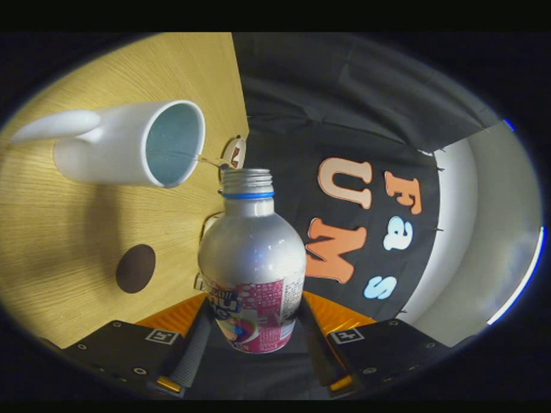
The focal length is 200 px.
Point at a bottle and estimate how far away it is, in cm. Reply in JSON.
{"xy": [252, 264], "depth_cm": 9.1}
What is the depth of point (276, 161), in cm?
90.7
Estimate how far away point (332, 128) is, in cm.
88.0
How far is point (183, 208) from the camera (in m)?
0.47
